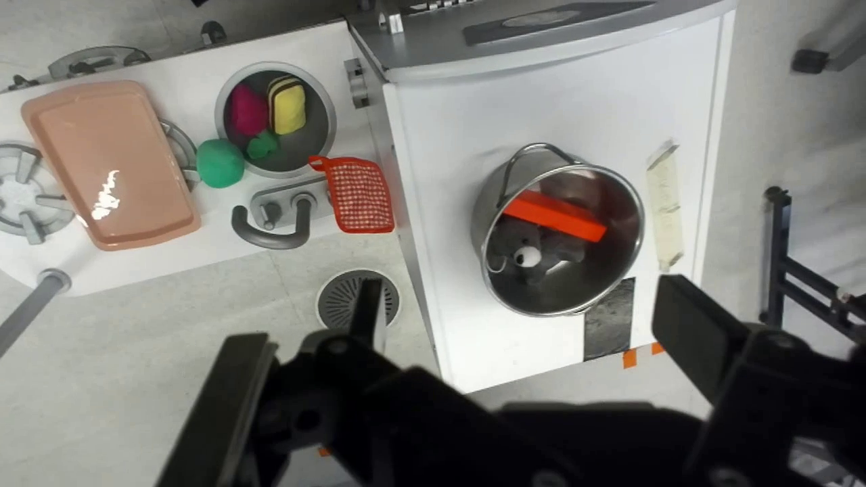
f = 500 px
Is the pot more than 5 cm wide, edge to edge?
yes

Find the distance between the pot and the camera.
32.4 cm

